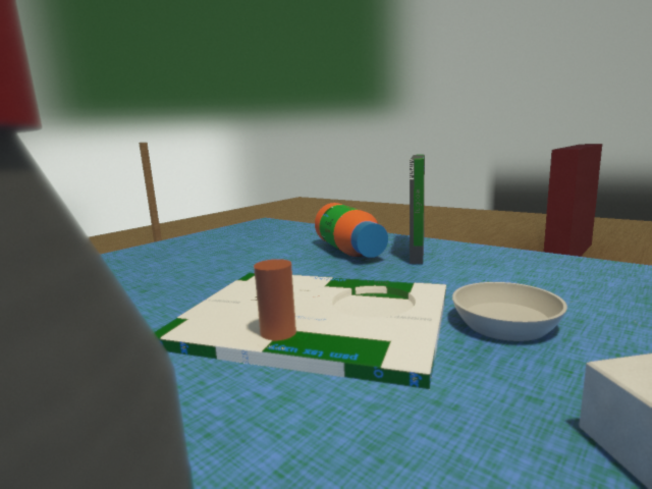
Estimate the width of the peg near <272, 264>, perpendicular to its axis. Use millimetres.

20

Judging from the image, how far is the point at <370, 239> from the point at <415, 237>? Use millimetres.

38

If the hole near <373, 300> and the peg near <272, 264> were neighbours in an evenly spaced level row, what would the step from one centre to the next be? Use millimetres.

68

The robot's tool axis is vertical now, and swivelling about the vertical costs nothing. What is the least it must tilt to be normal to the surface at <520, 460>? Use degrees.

0

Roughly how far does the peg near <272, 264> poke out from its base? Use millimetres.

38

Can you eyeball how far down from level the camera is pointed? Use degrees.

14

